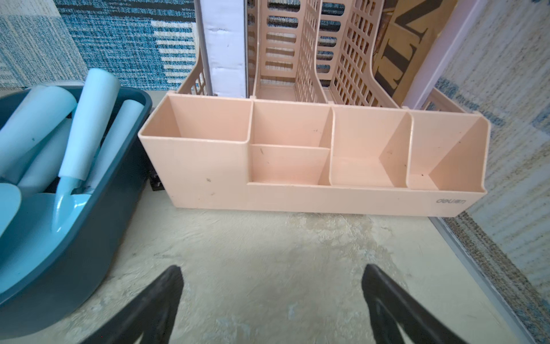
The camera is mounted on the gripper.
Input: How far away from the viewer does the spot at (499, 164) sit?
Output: 0.220 meters
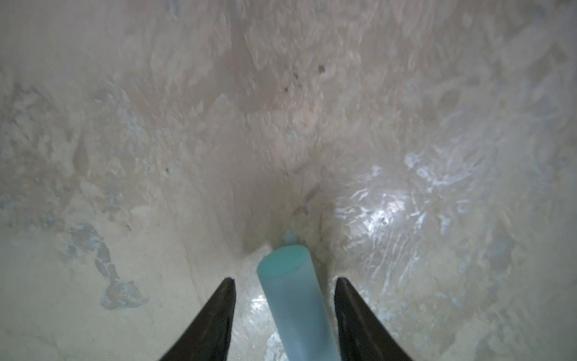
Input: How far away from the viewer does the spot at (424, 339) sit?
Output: 0.109 meters
